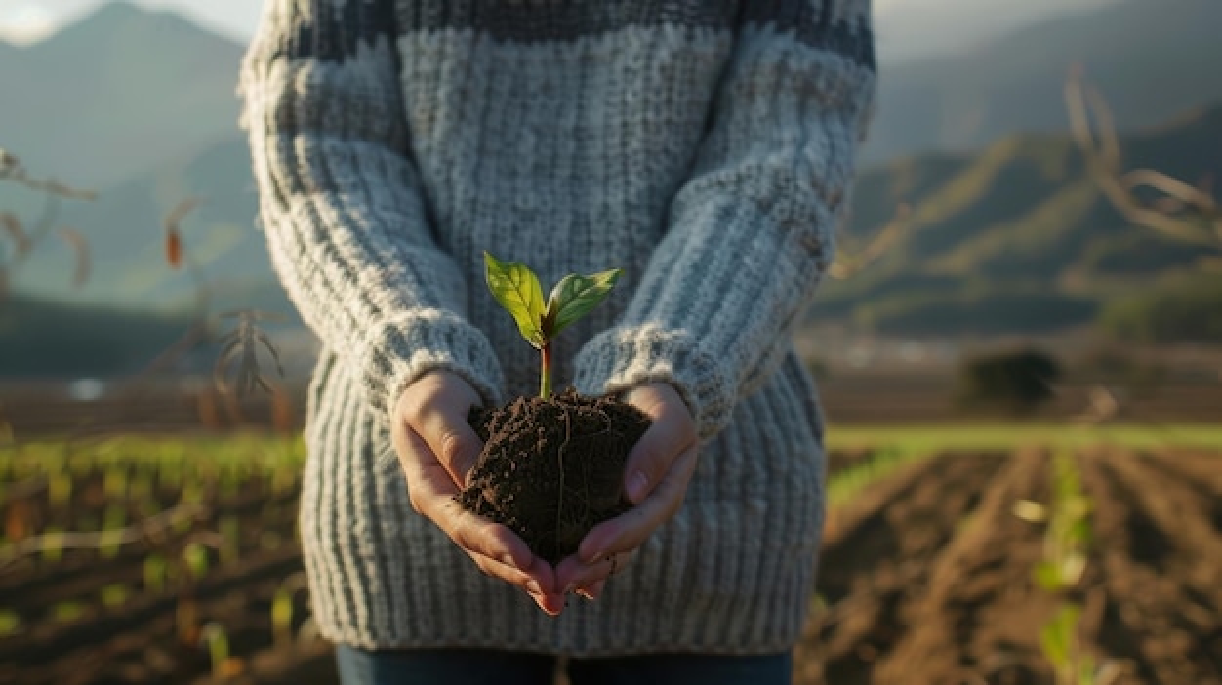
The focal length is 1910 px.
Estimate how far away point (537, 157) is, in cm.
144.2
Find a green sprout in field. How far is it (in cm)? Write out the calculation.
Position in the image: (543, 313)
Opposite edges: (488, 283), (578, 319)
Size in pixels = √((578 - 488)² + (319 - 283)²) = 97 px
True size ≈ 5.9 cm
Depth = focal length × true size / size in pixels = 1910 × 5.9 / 97 = 116.2 cm
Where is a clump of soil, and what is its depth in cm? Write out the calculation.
Position in the image: (553, 467)
Opposite edges: (479, 514), (641, 412)
Size in pixels = √((641 - 479)² + (514 - 412)²) = 191 px
True size ≈ 11.2 cm
Depth = focal length × true size / size in pixels = 1910 × 11.2 / 191 = 112.0 cm
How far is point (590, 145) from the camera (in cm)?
143.0
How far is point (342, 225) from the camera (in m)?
1.34
